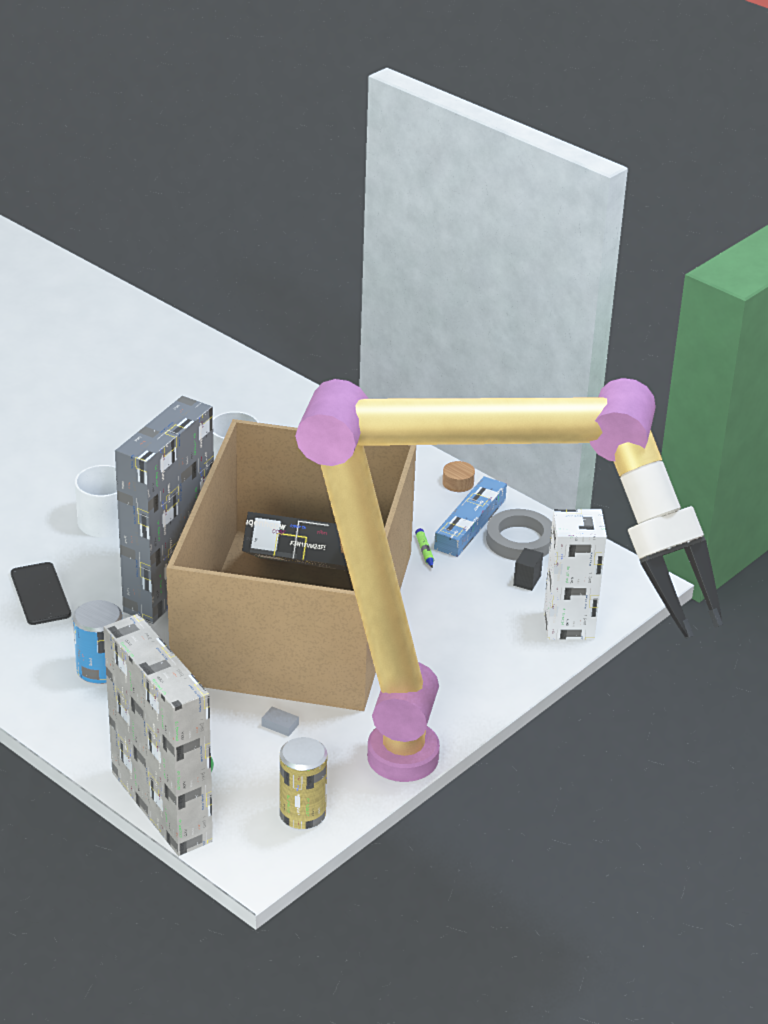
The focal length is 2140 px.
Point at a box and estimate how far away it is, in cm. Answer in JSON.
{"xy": [159, 733], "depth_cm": 286.6}
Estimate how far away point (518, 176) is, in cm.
455.6
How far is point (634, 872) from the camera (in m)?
4.209
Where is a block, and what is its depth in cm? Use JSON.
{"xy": [280, 721], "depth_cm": 316.1}
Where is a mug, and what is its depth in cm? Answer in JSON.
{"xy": [97, 501], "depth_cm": 349.3}
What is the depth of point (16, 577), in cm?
343.0
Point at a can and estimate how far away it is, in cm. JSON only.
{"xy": [92, 638], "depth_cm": 318.2}
